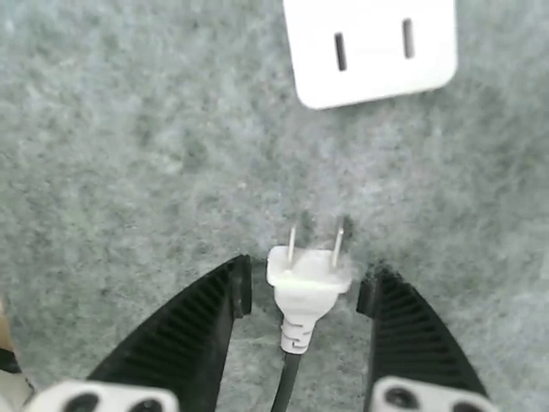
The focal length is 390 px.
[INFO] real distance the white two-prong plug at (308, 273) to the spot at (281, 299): 1.2 centimetres.
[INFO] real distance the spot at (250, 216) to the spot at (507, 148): 8.3 centimetres.
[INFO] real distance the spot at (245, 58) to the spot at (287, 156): 3.2 centimetres.
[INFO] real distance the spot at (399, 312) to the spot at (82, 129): 10.5 centimetres.
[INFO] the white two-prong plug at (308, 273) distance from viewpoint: 12.8 centimetres.
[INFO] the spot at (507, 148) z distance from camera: 12.1 centimetres.
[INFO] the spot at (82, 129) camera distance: 11.8 centimetres.
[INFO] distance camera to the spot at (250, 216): 13.2 centimetres.
